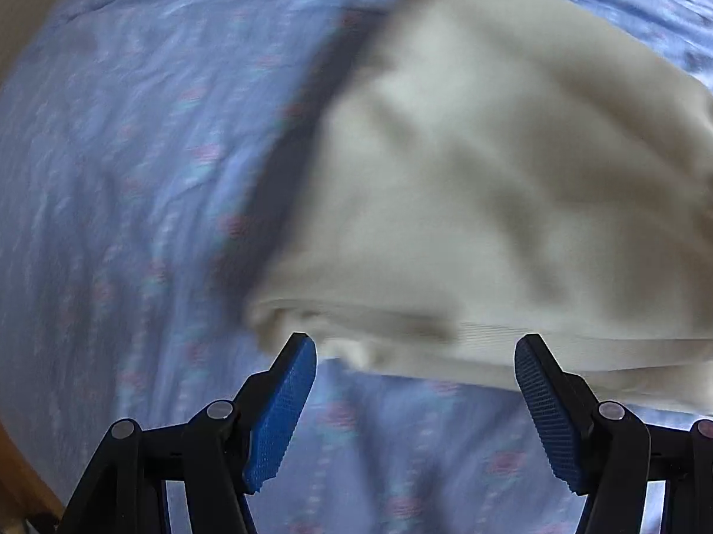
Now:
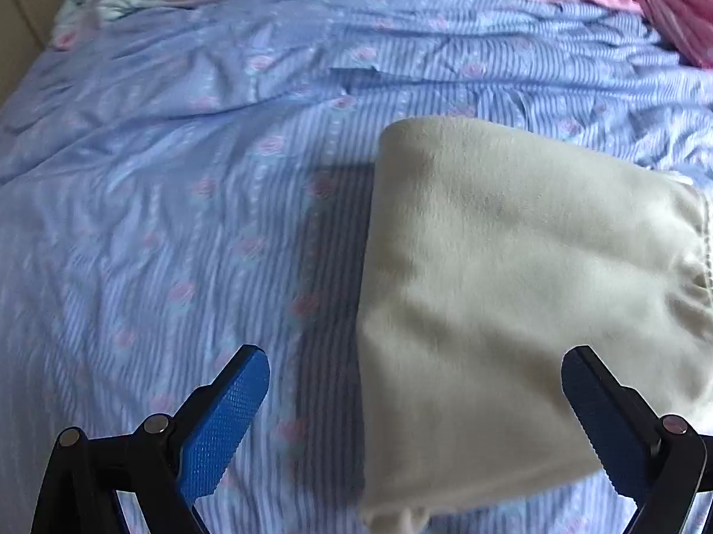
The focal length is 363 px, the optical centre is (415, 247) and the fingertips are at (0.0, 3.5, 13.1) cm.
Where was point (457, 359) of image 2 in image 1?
[416, 163]
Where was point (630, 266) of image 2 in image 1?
[647, 149]
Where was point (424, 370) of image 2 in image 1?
[372, 163]
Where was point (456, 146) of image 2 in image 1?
out of view
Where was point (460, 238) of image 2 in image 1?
[451, 50]
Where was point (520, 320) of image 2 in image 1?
[500, 149]
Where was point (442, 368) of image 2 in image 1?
[395, 166]
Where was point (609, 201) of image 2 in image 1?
[633, 74]
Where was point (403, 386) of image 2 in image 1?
[339, 171]
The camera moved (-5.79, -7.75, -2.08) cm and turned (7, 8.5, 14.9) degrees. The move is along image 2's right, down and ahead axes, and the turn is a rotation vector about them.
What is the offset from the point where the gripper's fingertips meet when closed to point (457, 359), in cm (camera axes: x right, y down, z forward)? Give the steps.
Same point in image 1: (416, 163)
Lens distortion: small
Without the rotation = (416, 163) rotated by (-7, -8.5, -14.9) degrees = (347, 217)
Disparity in y = 217 - 359 = -142 px
Pixels from centre = 217 - 247 = -30 px
Depth = (focal length * move down - pixels from centre * move ahead) / disparity = (363 * (-7.75) - (-30) * (-2.08)) / (-142) = (-2813.25 - 62.4) / (-142) = -2875.65 / (-142) = 20.3 cm
Right of the camera ≈ 2.5 cm
Down from the camera ≈ 6.5 cm
From the fingertips = (right, down, depth) - fingertips = (2.5, 6.5, 20.3) - (0.0, 3.5, 13.1) = (2.5, 3.0, 7.2) cm
Between the fingers? no
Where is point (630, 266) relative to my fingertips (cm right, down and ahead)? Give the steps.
Same point in image 1: (647, 149)
Lens distortion: too large to triangulate
Estimated depth ≈ 22.0 cm
Right of the camera ≈ 15.0 cm
Down from the camera ≈ 1.4 cm
From the fingertips = (right, down, depth) - fingertips = (15.0, 1.4, 22.0) - (0.0, 3.5, 13.1) = (15.0, -2.1, 8.9) cm
Between the fingers? no
